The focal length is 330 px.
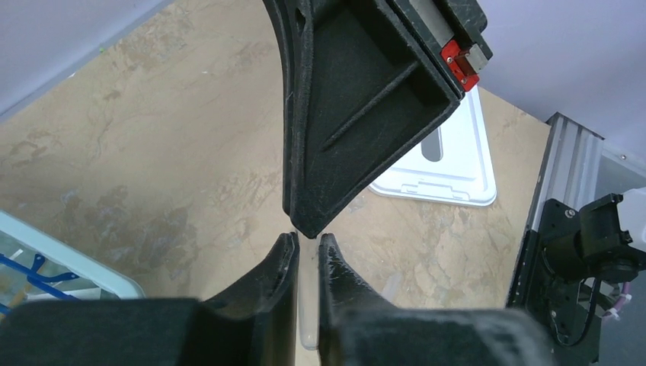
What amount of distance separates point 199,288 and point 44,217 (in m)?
0.206

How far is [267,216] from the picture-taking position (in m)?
0.439

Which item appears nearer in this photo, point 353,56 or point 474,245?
point 353,56

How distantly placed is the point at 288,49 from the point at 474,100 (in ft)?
1.771

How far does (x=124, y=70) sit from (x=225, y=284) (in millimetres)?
364

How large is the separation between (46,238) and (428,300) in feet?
1.342

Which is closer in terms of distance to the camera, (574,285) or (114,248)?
(114,248)

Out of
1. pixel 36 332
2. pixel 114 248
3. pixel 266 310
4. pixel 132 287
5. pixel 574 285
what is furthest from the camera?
pixel 574 285

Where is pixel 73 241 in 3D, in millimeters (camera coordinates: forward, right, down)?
(382, -301, 65)

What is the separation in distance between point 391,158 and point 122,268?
1.247 feet

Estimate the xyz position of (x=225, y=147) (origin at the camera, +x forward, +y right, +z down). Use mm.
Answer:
(471, -148, -55)

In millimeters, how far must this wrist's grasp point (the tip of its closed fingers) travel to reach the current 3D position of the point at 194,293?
296

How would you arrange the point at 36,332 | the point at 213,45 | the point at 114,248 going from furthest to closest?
the point at 213,45, the point at 114,248, the point at 36,332

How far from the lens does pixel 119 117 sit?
1.510 ft

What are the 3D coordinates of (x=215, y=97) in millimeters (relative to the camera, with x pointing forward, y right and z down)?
(503, -174, -136)

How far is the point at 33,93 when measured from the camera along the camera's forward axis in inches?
17.79

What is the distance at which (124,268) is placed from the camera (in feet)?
1.250

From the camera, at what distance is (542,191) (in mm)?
537

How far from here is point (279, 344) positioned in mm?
86

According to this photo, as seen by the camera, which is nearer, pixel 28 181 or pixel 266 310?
pixel 266 310

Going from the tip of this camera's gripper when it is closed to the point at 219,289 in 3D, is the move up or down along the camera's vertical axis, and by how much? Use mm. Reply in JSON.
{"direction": "down", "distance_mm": 99}

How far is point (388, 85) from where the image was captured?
0.124 meters

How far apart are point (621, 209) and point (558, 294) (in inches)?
6.10

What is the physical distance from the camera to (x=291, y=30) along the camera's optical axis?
130mm

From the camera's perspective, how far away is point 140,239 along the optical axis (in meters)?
0.397

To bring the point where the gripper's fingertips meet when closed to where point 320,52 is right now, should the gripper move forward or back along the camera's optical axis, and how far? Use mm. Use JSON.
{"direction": "back", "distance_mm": 28}

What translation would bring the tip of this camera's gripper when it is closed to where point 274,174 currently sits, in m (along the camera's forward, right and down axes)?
(0.319, -0.068, -0.041)
